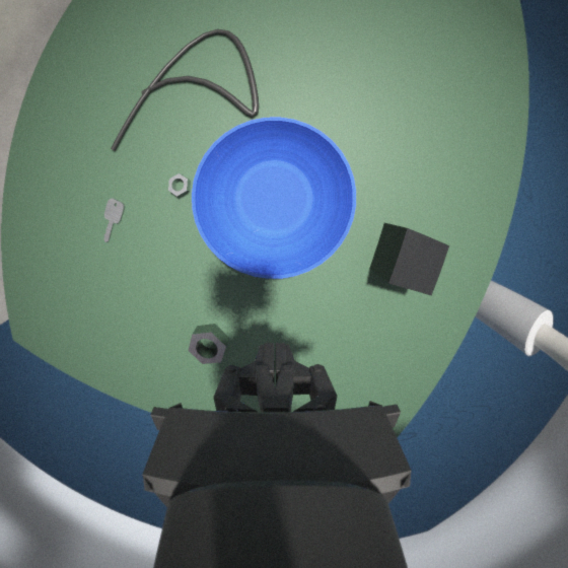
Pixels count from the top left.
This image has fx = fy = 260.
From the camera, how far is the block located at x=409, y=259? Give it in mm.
roughly 204 millimetres
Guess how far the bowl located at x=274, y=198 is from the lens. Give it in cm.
roughly 23 centimetres
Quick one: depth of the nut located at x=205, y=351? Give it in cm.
roughly 27 centimetres
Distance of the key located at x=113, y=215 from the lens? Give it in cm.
roughly 23 centimetres
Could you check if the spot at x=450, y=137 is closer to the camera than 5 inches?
no
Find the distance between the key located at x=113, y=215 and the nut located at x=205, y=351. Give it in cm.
roughly 18 centimetres
